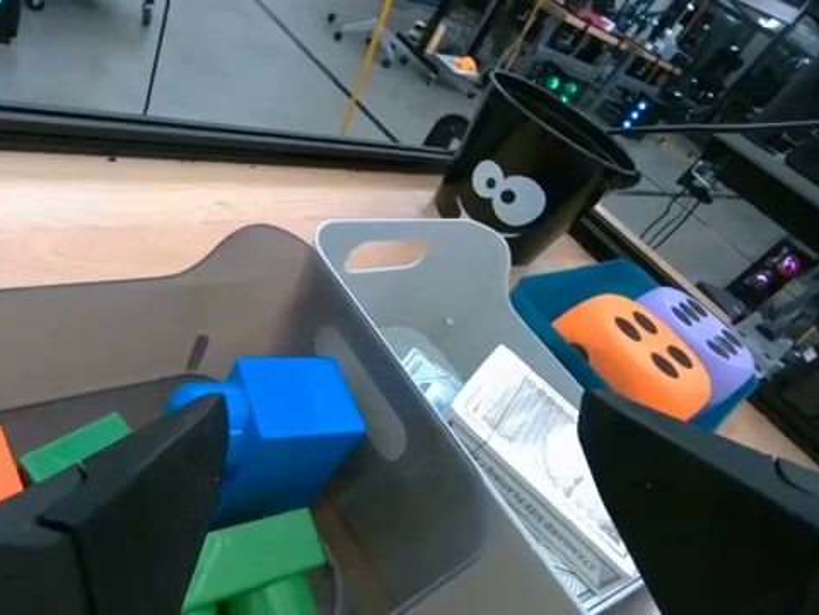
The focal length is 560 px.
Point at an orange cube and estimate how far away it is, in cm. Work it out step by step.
Position in the image: (623, 340)
Endpoints: (585, 301), (696, 412)
Size in the image = √((696 - 585)² + (412 - 301)²) = 157 px
Physical size ≈ 7.8 cm
Depth = focal length · physical size / size in the image = 560 · 7.8 / 157 = 27.8 cm
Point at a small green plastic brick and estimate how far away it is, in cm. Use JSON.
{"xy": [260, 552], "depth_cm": 16.9}
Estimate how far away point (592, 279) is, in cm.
36.2
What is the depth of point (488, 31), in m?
3.94
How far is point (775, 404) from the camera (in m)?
0.50
